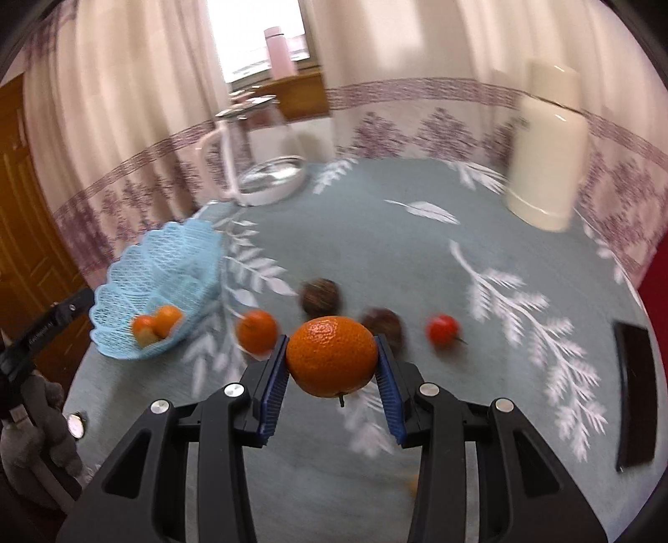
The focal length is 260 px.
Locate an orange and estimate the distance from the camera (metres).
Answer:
[332,356], 0.096 metres

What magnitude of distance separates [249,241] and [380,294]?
0.212 m

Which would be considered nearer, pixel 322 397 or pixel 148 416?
pixel 148 416

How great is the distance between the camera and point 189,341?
0.814ft

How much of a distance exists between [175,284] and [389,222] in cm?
30.8

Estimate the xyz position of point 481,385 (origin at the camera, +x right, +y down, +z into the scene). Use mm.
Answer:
(117, 87, 164)

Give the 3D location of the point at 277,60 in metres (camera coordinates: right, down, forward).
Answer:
(-0.134, -0.534, 0.461)

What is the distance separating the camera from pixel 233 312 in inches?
10.60

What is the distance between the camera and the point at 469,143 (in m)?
0.442

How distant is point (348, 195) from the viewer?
1.328ft

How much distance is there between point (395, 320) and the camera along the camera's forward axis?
0.200 meters

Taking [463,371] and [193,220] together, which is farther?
[193,220]

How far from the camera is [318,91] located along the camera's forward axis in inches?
19.33

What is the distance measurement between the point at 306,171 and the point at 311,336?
0.491 meters

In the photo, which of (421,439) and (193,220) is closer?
(421,439)

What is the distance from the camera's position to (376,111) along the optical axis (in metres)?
0.475

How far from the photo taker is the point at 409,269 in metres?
0.266

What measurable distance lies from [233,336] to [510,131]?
25.90 inches
